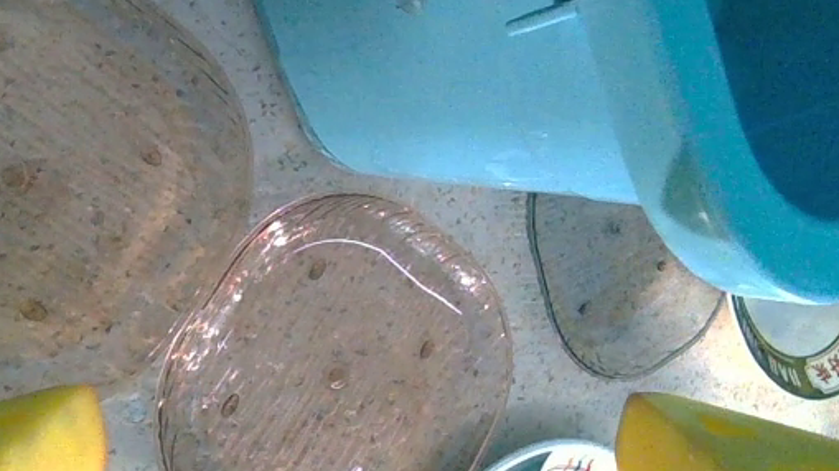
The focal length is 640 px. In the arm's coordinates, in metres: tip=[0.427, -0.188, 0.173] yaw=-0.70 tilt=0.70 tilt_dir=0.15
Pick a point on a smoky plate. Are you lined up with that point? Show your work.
Smoky plate: at (333, 381)
Where the gripper would land if lowered vertically: (149, 298)
Offset right in the picture ~ 0.075 m
Offset up in the picture ~ -0.039 m
Picture right, in the arm's axes = (cos(yaw), sin(yaw)) = (cos(-0.70), sin(-0.70)) = (0.765, -0.644)
Picture up, in the arm's axes = (-sin(yaw), cos(yaw)) = (0.644, 0.765)
Move = offset right * picture right + offset up * picture up = 0.075 * (0.765, -0.644) + (-0.039) * (0.644, 0.765) = (0.032, -0.078) m
Target = tip + move = (0.427, -0.188) + (0.032, -0.078) = (0.459, -0.266) m
Length of the move = sqrt(0.032**2 + (-0.078)**2) = 0.084 m
Lined up (within 0.02 m)? 0.084 >= 0.02, so no
